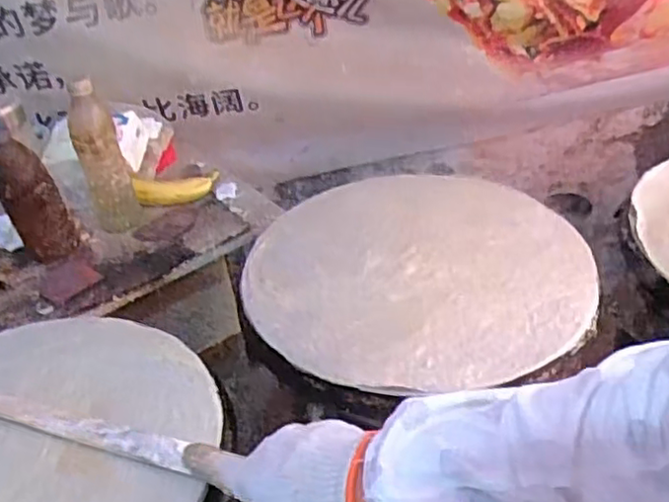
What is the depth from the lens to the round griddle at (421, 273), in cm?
75.4
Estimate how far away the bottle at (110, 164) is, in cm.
95.9
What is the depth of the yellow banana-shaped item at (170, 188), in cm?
105.8
